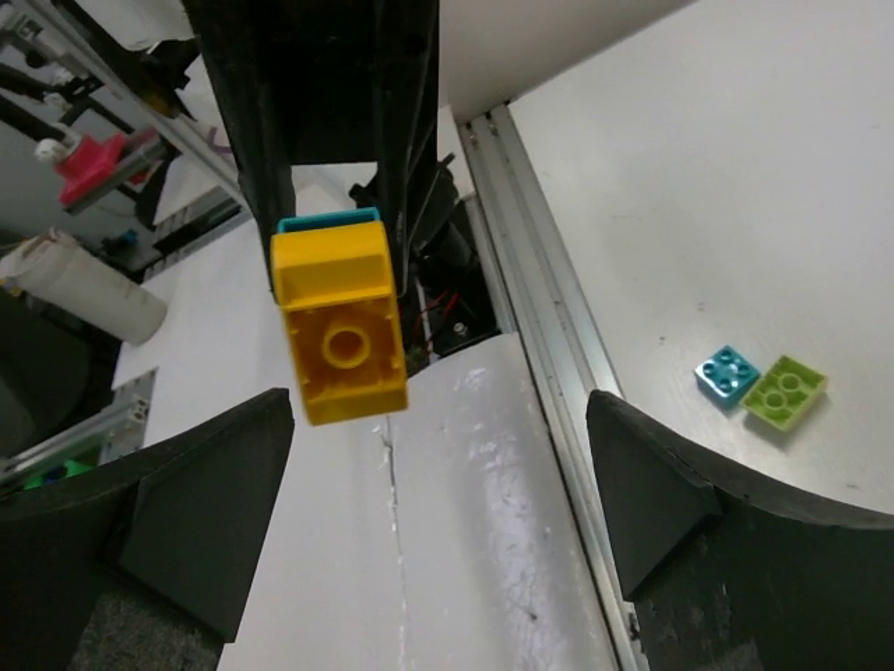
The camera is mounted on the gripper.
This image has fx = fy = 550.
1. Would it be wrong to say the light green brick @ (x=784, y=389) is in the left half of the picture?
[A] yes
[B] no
A
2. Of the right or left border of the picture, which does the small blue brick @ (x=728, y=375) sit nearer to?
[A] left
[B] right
B
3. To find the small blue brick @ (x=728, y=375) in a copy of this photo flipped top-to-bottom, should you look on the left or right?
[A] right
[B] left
A
